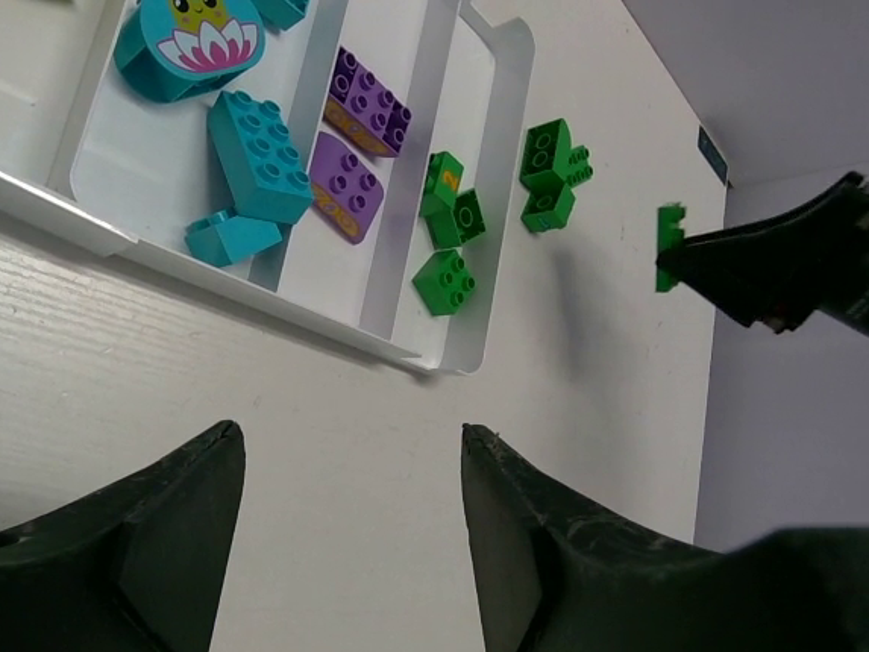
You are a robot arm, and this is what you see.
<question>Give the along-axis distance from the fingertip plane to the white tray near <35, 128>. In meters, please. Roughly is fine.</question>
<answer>0.15 m</answer>
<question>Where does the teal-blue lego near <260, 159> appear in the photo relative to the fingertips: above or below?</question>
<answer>Above</answer>
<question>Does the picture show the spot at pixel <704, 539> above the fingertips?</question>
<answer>Nope</answer>
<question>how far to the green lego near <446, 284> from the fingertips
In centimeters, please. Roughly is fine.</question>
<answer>25 cm</answer>
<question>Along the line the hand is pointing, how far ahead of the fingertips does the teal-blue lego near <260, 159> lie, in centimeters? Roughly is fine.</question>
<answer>16 cm</answer>
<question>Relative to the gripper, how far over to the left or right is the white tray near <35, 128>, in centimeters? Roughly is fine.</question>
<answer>14 cm left</answer>
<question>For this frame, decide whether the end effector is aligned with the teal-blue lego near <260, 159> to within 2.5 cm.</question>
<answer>Nope</answer>
